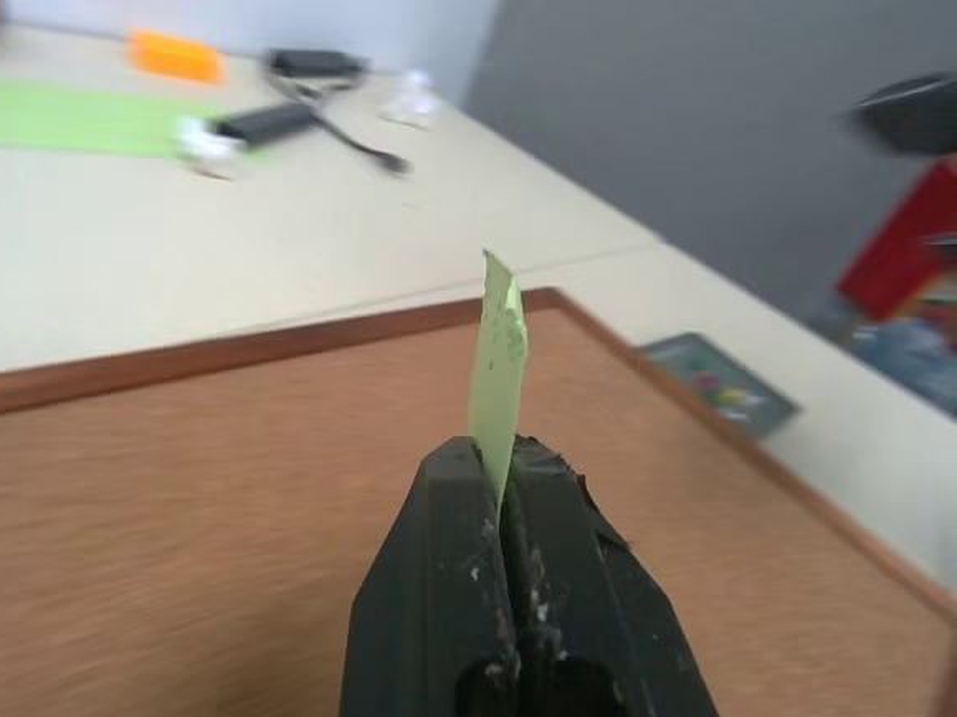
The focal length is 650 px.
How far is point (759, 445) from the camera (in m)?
0.361
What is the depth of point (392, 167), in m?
0.559
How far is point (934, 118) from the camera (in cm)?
21.1
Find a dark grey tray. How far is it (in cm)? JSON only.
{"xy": [716, 384], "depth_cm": 43.9}
